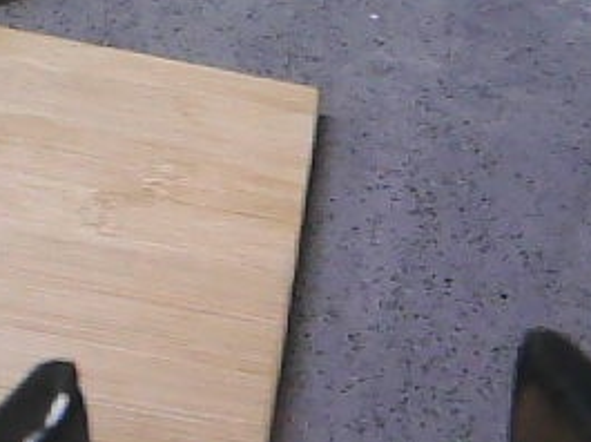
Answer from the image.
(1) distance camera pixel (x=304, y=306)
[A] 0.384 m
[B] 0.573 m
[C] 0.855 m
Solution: A
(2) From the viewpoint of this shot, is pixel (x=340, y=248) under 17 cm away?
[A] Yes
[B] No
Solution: B
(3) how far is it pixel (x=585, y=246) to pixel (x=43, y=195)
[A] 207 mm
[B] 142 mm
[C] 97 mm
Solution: A
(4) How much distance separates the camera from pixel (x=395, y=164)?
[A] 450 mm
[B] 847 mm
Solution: A
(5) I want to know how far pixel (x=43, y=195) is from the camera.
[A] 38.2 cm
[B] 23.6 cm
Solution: A
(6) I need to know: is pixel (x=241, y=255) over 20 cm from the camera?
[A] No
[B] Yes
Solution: B
